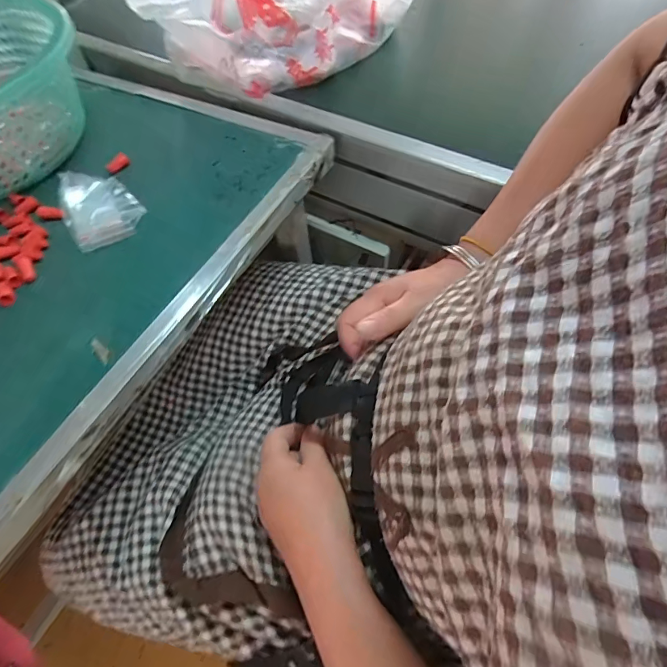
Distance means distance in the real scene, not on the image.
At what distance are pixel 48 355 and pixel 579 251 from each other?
0.378m

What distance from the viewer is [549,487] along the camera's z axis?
133 mm

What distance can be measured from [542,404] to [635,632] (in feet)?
0.215

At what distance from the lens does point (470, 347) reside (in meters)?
0.191

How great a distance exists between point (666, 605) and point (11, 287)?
47.1 centimetres

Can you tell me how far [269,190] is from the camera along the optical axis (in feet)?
1.416

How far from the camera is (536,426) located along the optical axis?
0.146 metres

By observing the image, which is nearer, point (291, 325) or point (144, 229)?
point (144, 229)

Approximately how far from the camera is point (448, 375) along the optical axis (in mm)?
228

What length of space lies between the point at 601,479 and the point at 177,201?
1.374 feet

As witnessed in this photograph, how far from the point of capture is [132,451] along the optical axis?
0.514 metres

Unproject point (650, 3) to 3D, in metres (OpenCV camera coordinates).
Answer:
(1.153, -1.199, 1.558)

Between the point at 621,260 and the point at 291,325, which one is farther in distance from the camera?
the point at 291,325

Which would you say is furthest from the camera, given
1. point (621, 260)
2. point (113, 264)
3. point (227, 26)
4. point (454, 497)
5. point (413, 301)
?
point (227, 26)

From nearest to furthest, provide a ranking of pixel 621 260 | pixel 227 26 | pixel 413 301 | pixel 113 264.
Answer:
pixel 621 260, pixel 413 301, pixel 113 264, pixel 227 26

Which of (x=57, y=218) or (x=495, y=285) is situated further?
(x=57, y=218)

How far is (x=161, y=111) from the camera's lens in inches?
20.43

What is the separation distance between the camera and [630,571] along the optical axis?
0.112 metres

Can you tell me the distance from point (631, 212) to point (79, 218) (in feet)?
1.478

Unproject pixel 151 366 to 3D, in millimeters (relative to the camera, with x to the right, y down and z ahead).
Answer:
(-146, 26, 345)

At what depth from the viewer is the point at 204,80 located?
52.0 centimetres

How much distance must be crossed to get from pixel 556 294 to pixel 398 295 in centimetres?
18.3

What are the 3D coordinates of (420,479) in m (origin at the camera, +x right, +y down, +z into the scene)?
(0.046, 0.078, 0.228)
